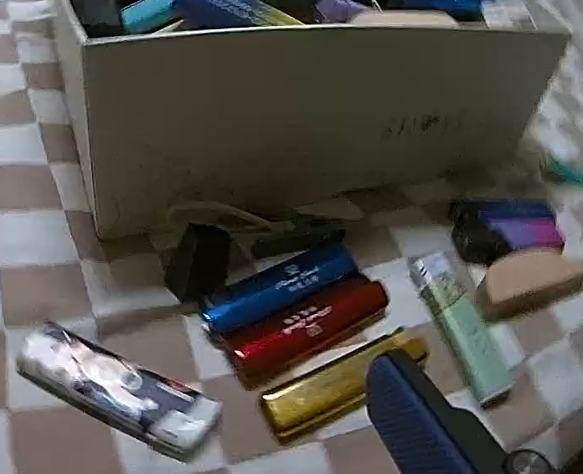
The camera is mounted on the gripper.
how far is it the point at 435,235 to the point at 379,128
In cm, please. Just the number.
6.9

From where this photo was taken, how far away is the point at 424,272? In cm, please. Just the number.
25.4

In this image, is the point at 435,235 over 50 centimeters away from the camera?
no

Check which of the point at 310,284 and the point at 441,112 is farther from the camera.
point at 441,112

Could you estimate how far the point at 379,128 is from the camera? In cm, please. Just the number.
26.2

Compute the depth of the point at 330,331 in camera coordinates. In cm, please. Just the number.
22.3

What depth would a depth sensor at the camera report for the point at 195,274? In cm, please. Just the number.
22.0

